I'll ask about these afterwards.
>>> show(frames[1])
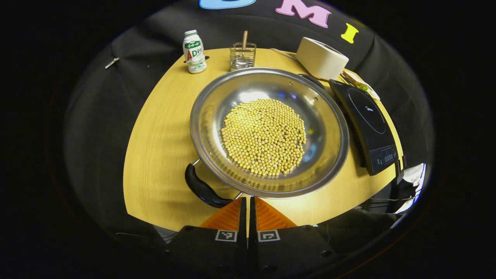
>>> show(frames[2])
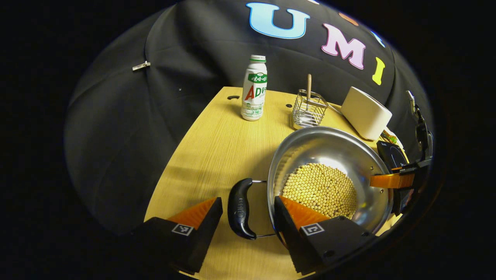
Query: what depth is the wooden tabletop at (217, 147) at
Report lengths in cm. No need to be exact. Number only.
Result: 25
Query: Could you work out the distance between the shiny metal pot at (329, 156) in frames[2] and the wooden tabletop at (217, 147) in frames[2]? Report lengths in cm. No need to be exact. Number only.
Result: 24
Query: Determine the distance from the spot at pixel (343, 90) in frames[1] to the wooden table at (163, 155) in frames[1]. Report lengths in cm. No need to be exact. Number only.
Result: 52
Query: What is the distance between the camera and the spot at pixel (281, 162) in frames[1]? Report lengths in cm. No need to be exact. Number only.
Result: 20
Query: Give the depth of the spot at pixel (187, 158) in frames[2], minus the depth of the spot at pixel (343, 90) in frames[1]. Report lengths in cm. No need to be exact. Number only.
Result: -5
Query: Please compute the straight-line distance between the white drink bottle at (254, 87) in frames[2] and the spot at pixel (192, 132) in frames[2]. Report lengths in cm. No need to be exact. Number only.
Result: 19
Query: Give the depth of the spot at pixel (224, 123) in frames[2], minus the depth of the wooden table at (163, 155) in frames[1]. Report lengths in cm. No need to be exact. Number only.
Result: 10
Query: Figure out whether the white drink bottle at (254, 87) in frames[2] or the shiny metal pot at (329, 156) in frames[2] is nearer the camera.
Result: shiny metal pot
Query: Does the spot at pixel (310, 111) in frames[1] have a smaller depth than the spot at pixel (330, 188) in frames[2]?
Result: no
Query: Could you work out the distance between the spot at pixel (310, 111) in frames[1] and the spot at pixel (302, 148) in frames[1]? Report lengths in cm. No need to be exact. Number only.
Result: 9
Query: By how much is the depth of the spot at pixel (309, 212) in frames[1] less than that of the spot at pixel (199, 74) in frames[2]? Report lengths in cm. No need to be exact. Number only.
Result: 32
